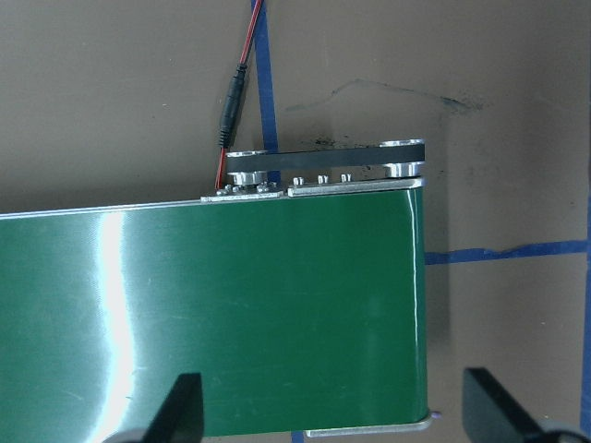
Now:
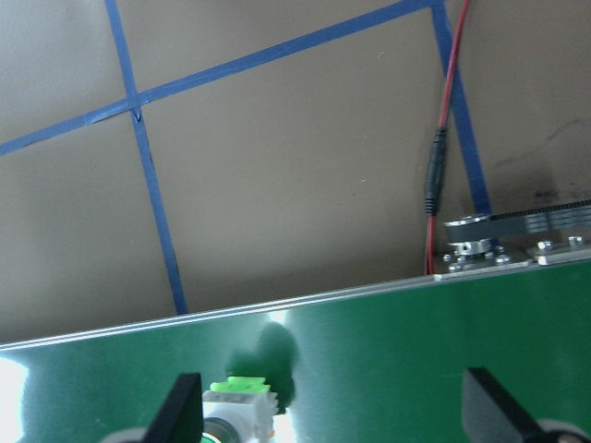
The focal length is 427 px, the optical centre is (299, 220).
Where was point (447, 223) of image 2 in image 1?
[228, 154]
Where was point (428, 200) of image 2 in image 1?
[222, 133]
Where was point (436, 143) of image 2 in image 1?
[235, 78]
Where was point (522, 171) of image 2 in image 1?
[307, 118]
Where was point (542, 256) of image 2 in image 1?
[290, 188]
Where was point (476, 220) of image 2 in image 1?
[252, 153]
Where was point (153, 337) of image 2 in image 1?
out of view
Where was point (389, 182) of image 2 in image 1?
[188, 110]
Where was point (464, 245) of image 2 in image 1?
[240, 176]
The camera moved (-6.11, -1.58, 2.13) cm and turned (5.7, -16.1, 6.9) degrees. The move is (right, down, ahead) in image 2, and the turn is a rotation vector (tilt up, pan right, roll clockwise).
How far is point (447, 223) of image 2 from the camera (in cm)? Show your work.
Same point in image 1: (228, 154)
Lens distortion: small
Corrected for the turn = (228, 154) rotated by (-5.7, 16.1, -6.9) degrees = (344, 199)
Shift in x = 344 - 447 = -103 px
Pixels from centre = 344 - 299 = 45 px
Depth = (focal length × move right - pixels from centre × move ahead) / shift = (427 × (-6.11) - 45 × 2.13) / (-103) = (-2608.97 - 95.85) / (-103) = -2704.82 / (-103) = 26.3 cm
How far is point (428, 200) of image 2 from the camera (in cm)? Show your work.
Same point in image 1: (222, 133)
Lens distortion: small
Corrected for the turn = (222, 133) rotated by (-5.7, 16.1, -6.9) degrees = (336, 180)
Shift in x = 336 - 428 = -92 px
Pixels from centre = 336 - 299 = 37 px
Depth = (focal length × move right - pixels from centre × move ahead) / shift = (427 × (-6.11) - 37 × 2.13) / (-92) = (-2608.97 - 78.81) / (-92) = -2687.78 / (-92) = 29.2 cm
